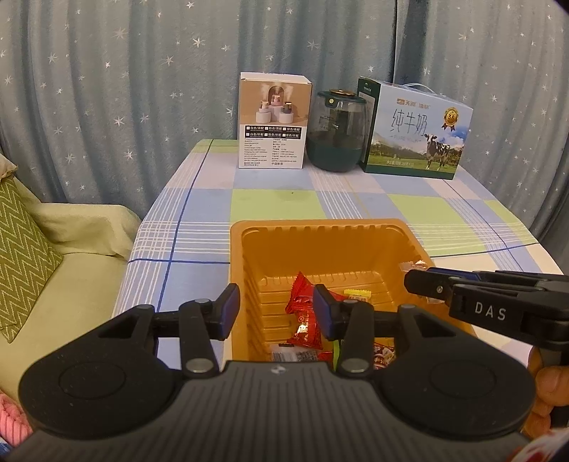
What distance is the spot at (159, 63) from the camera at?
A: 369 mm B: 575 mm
B
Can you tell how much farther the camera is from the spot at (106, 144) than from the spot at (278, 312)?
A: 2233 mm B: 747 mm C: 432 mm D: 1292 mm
C
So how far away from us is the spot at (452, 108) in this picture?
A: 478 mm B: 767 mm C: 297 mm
A
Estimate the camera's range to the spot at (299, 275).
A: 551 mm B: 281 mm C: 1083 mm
B
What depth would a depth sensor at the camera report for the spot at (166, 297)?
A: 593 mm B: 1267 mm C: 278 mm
C
